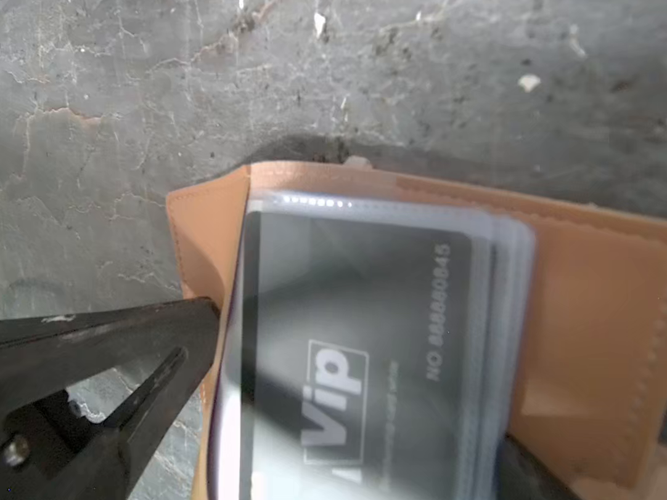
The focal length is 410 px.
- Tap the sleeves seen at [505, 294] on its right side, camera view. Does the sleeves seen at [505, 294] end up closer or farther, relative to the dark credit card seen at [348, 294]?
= closer
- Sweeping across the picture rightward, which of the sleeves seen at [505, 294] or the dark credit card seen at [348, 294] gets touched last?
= the sleeves
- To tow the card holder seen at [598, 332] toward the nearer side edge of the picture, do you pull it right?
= yes
